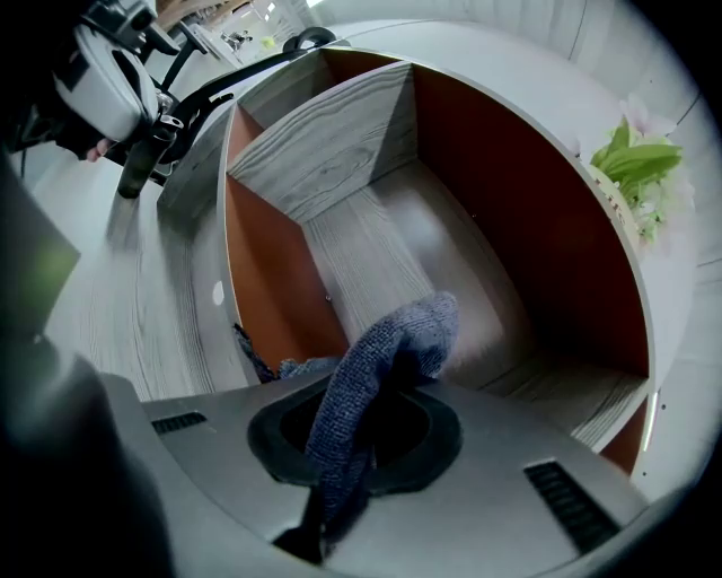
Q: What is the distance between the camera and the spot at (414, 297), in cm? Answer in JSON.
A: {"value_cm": 18.9}
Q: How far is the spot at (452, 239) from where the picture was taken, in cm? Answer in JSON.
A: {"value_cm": 18.5}
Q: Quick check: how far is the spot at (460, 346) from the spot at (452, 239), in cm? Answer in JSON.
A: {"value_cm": 12.2}
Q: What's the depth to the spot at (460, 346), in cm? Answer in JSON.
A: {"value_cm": 16.7}
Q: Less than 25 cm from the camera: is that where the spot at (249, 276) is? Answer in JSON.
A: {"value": true}
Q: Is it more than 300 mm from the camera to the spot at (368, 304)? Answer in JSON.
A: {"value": false}
